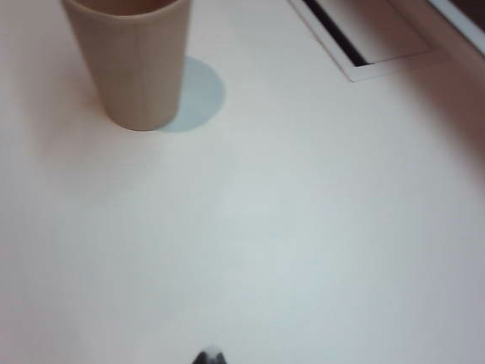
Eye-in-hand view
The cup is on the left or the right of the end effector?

left

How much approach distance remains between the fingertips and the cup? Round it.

0.16m

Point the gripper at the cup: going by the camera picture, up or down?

up

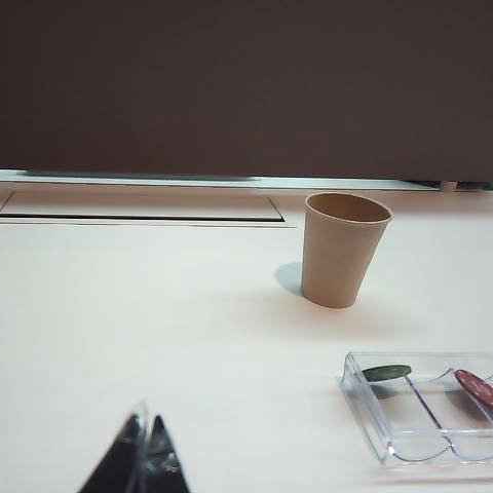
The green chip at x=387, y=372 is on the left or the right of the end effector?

right

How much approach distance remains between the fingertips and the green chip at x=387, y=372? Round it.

0.18m

